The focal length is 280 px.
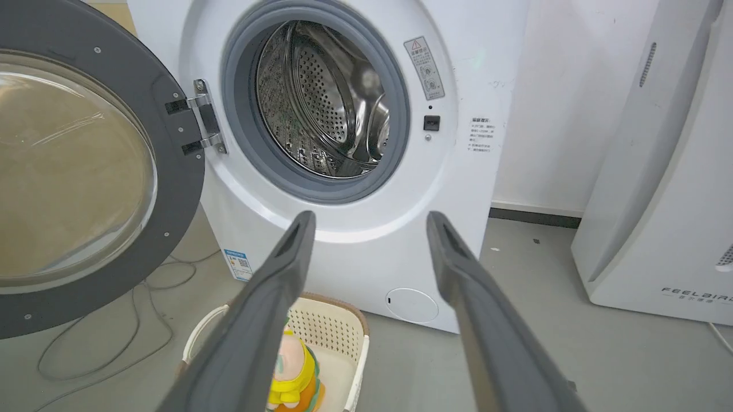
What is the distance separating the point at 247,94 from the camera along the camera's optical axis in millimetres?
523

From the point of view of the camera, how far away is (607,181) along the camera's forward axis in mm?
636

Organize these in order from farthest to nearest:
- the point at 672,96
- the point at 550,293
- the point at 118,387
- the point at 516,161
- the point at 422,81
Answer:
the point at 516,161 → the point at 550,293 → the point at 118,387 → the point at 672,96 → the point at 422,81

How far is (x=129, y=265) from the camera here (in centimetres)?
46.4

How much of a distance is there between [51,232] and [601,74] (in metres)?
1.13

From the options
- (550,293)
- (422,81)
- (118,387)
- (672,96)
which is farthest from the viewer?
(550,293)

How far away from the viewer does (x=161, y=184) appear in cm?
47.0

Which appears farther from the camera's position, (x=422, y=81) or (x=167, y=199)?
(x=167, y=199)

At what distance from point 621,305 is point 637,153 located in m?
0.36

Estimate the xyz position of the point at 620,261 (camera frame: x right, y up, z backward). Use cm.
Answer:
(53.8, -12.5, -57.3)

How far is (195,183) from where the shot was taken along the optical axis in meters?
0.52

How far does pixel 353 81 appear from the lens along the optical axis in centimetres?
77.9

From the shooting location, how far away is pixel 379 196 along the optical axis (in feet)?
1.64

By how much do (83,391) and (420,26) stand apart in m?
0.94

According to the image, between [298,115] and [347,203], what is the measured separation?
1.136ft

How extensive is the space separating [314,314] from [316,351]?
98 mm

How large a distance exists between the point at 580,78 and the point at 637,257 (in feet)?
1.47

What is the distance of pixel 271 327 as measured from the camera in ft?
0.23

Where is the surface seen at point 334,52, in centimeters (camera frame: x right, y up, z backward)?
(-7.6, 38.8, -72.9)

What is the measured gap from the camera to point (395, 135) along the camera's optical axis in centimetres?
42.8

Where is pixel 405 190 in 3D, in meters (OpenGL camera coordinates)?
(0.070, 0.021, -0.476)

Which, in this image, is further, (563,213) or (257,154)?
(563,213)

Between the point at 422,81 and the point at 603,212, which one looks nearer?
the point at 422,81
